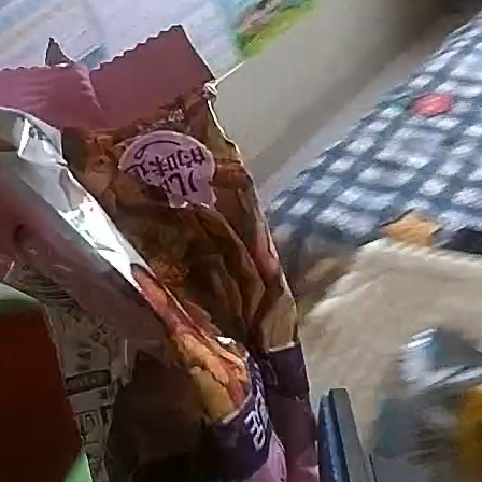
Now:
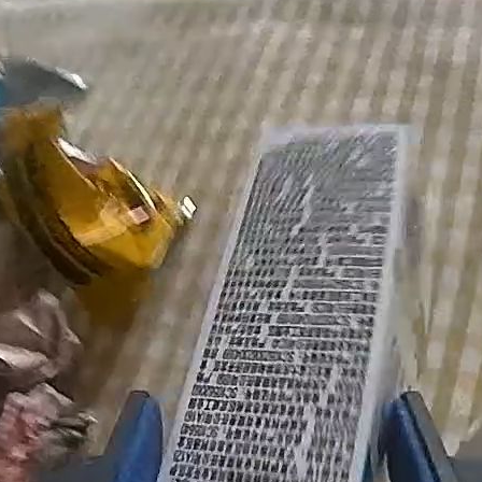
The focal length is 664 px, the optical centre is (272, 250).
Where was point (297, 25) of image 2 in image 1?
out of view
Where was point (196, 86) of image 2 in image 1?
out of view
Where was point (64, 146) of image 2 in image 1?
out of view
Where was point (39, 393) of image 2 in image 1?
out of view
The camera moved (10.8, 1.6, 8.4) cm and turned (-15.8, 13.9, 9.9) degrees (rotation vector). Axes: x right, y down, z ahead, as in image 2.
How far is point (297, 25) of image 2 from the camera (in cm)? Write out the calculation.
In image 1: out of view, so can't triangulate
Depth ≈ 25.4 cm
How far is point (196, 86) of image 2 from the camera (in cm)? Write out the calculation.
In image 1: out of view, so can't triangulate
Depth ≈ 25.2 cm
